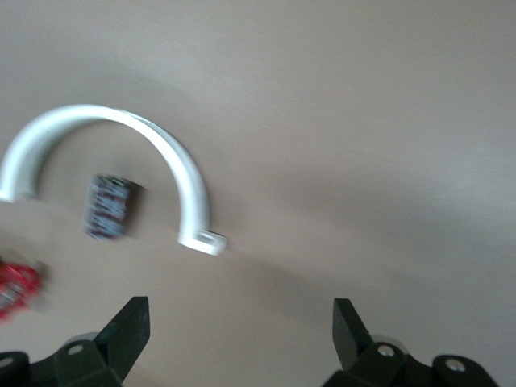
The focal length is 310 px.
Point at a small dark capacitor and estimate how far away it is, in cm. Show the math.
Location: (110, 207)
Opposite edges: (97, 239), (116, 177)
Apparent size = √((116 − 97)² + (239 − 177)²) = 65 px
True size ≈ 5.2 cm
Depth = focal length × true size ÷ apparent size = 310 × 5.2 ÷ 65 = 24.8 cm
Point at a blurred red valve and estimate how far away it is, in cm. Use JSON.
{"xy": [16, 289], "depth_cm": 27.0}
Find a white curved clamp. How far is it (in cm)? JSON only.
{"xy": [174, 161], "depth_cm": 23.3}
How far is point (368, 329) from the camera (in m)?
0.274
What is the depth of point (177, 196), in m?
0.264
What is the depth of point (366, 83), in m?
0.234
